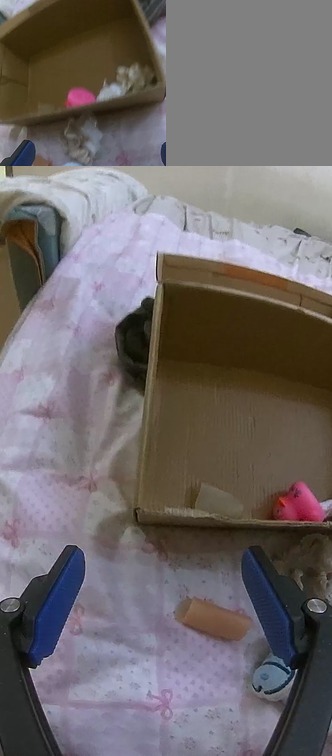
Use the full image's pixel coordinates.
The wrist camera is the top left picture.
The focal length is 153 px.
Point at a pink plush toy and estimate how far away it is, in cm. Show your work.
Location: (80, 97)
Endpoints: (67, 98), (93, 94)
Span in pixels = sqrt((93 - 67)**2 + (98 - 94)**2) = 26 px
Physical span ~ 4.4 cm
Distance = focal length * physical span / span in pixels = 153 * 4.4 / 26 = 25.9 cm
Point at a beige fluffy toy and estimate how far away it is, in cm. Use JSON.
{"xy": [79, 142], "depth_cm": 19.9}
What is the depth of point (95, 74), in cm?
26.9
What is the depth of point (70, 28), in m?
0.284
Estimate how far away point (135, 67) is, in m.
0.205
